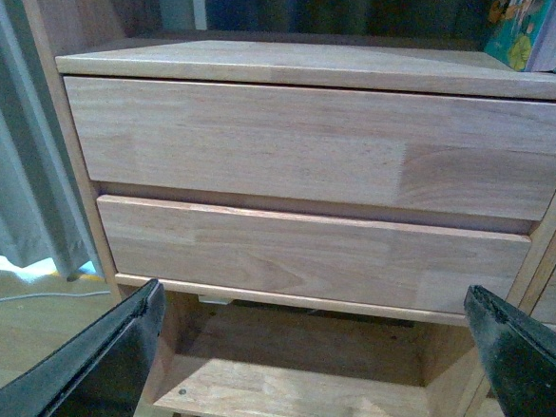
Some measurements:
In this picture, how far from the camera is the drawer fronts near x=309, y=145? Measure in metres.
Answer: approx. 0.415 metres
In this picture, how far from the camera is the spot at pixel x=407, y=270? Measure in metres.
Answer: approx. 0.477 metres
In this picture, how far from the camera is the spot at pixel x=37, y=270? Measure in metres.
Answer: approx. 1.238 metres
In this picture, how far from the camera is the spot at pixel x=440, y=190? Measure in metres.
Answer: approx. 0.418 metres
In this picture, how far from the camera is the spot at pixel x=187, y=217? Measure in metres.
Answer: approx. 0.491 metres
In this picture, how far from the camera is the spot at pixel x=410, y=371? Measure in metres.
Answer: approx. 0.810 metres
